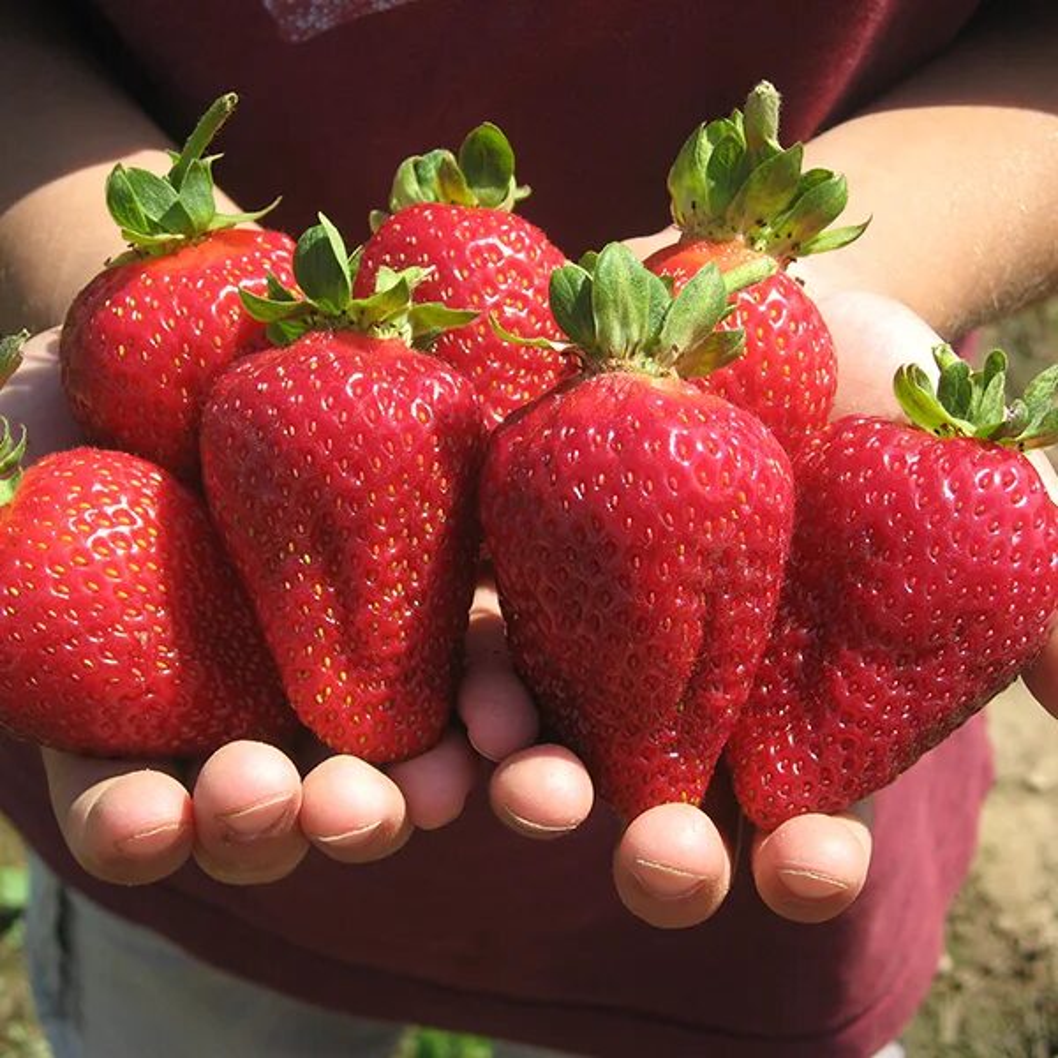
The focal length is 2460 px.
[request] How far is the green strawberry calyx near (644, 314) to the ripe strawberry near (635, 536) (centimeters)? No need to be exact. Format: JSON
[reply] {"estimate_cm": 3}
[request] What depth does the camera see the ripe strawberry near (635, 536) at (centimeters)? No need to be exact. Format: JSON
[reply] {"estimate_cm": 34}
[request] In this image, which is closer: the spot at (896, 134) or the green strawberry calyx near (644, 314)? Format: JSON
[reply] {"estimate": "green strawberry calyx near (644, 314)"}
[request] what depth is the spot at (147, 528) at
I need it in centimeters. No need to be exact. Format: JSON
[reply] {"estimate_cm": 37}
[request] Depth estimate for the spot at (685, 755), please. I need it in centimeters. No need to be exact. Format: JSON
[reply] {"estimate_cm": 37}
[request] 50 cm: is the spot at (1002, 572) farther than that from the camera? Format: JSON
[reply] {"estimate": false}
[request] What is the direct line distance between the spot at (147, 528) and the spot at (896, 134) (centimeters)? No need to be exact. Format: JSON
[reply] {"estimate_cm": 18}
[request] What's the spatial distance between the spot at (1002, 572) and the spot at (685, 755) (centimeters)? No need to be exact. Format: JSON
[reply] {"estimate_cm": 5}
